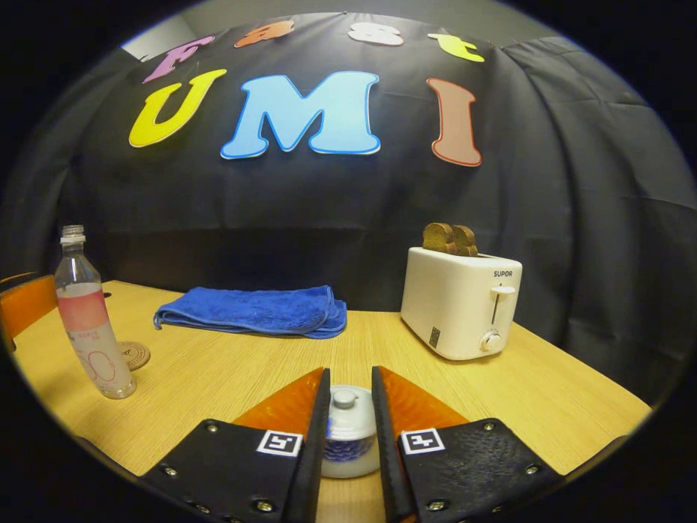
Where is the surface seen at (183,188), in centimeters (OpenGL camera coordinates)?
(-39.0, 19.8, -44.7)

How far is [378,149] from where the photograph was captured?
1.533 feet

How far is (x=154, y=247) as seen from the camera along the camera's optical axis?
18.51 inches

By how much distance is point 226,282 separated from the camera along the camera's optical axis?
0.500m

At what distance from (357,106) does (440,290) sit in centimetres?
48.3

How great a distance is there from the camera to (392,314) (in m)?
0.514

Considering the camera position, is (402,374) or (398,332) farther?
(398,332)

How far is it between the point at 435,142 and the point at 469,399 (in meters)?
0.569

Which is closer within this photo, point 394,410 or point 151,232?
point 394,410

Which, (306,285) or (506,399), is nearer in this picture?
(506,399)

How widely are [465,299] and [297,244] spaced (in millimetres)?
345

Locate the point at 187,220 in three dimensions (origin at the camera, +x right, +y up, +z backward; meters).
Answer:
(-0.375, 0.110, -0.462)

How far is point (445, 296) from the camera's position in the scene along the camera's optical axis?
0.309m

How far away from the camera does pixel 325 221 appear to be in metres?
0.484

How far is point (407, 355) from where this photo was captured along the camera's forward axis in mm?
327

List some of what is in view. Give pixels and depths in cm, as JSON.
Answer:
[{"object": "teapot lid", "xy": [344, 402], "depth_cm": 12.0}, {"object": "desk", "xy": [227, 381], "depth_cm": 22.4}]

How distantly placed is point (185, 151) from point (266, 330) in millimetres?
512

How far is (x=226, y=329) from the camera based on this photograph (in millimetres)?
354
